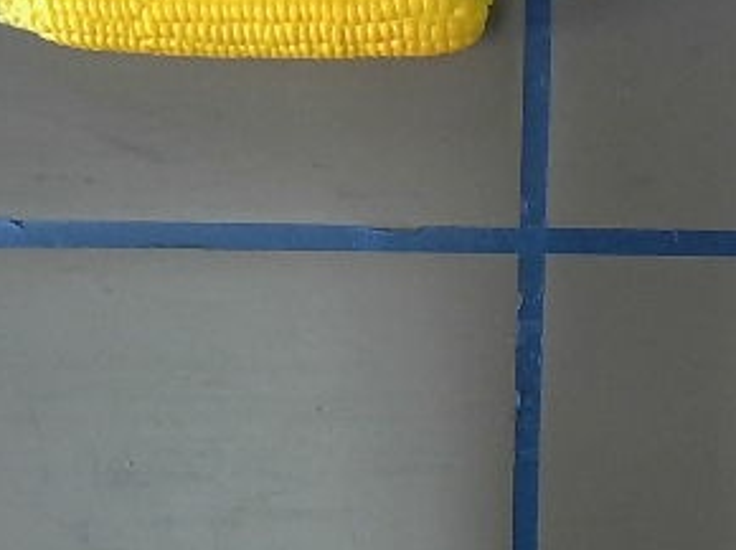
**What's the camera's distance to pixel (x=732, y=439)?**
about 43.7 cm

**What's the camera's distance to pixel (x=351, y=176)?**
about 44.2 cm

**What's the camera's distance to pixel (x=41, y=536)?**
about 45.9 cm

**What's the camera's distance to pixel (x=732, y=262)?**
about 43.3 cm

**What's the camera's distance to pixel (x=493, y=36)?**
about 43.4 cm

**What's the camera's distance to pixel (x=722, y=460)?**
about 43.8 cm

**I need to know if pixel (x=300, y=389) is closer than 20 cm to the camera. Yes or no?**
no

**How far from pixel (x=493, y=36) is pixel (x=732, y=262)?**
about 12.2 cm

